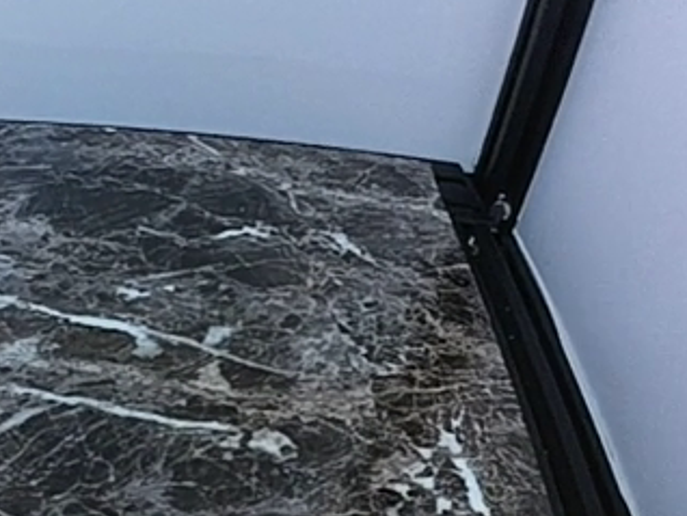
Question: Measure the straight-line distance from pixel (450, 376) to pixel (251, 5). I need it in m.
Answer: 0.24

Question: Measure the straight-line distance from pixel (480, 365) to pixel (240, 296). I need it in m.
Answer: 0.11

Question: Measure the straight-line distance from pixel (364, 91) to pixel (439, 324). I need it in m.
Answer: 0.19

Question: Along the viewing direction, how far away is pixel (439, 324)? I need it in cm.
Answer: 33

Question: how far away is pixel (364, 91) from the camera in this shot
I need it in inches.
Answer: 18

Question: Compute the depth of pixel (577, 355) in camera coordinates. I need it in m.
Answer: 0.39

